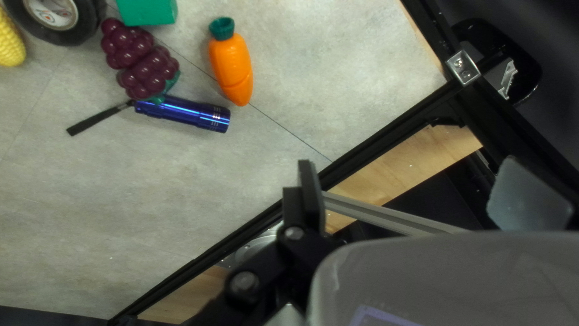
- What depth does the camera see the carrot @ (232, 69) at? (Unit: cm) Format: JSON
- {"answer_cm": 27}
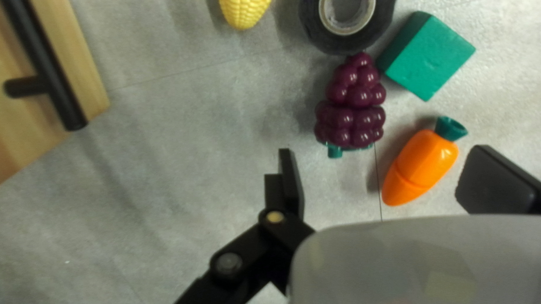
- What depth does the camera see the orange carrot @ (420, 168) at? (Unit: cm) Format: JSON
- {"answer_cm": 22}
